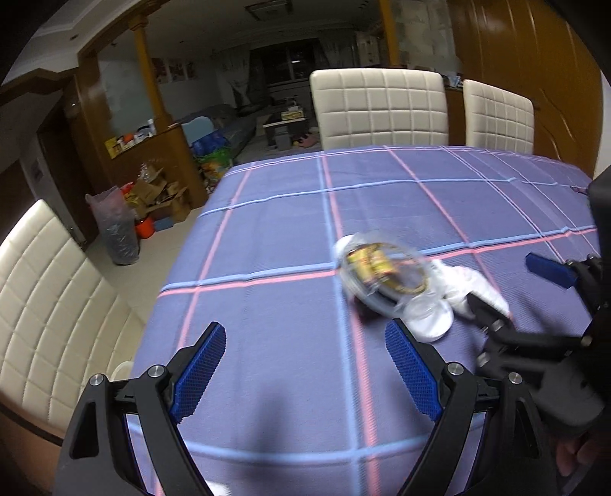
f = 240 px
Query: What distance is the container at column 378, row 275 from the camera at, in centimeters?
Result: 15.9 centimeters
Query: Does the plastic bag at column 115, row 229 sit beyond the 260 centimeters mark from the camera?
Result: no
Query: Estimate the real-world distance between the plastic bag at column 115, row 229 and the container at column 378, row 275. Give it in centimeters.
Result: 219.4 centimeters
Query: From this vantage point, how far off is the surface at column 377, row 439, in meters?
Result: 0.114 meters
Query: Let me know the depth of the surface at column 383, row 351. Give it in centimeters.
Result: 16.0 centimeters
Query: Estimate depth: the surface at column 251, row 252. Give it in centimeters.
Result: 27.1 centimeters
